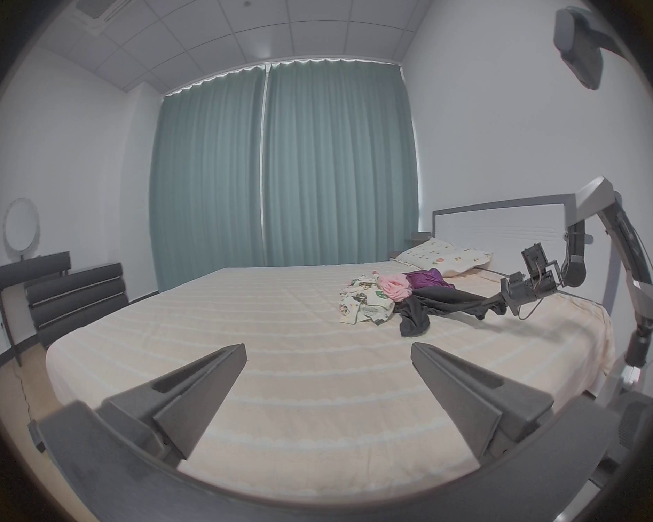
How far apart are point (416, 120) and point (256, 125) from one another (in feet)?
5.83

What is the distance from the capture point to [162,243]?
6.032ft

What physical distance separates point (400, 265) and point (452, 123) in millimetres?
1270

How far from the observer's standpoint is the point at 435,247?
1269 millimetres

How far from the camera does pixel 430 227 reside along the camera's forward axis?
1630mm

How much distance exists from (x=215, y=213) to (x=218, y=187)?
299mm

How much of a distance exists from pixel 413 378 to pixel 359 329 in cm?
22.4

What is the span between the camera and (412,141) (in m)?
1.67

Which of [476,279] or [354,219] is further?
[354,219]

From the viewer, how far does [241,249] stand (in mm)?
1865

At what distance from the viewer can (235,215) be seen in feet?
5.92

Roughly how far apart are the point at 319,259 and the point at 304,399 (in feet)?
5.41

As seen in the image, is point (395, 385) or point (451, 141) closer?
point (395, 385)

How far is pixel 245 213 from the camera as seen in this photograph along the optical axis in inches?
70.84

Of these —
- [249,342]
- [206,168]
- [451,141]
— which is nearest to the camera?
[249,342]

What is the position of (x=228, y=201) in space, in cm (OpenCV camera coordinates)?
(-107.8, -65.4, 177.5)

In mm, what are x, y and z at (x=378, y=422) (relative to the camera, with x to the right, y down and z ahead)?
(79, 244, 210)

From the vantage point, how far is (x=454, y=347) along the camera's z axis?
1.176ft

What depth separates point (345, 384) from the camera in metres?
0.30

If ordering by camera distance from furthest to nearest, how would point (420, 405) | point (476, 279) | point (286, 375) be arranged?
point (476, 279), point (286, 375), point (420, 405)

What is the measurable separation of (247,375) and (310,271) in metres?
1.01

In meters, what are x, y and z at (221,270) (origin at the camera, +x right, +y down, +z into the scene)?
(-0.916, 0.084, 1.449)

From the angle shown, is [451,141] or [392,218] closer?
[451,141]
